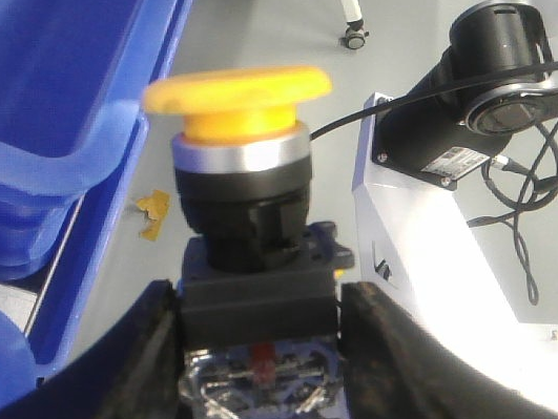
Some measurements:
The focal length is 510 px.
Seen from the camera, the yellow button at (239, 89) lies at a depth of 91 millimeters.
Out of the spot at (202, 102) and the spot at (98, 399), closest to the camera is the spot at (98, 399).
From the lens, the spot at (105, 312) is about 1073 millimeters away.
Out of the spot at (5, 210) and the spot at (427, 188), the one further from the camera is the spot at (427, 188).
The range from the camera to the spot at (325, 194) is 1417 millimeters.
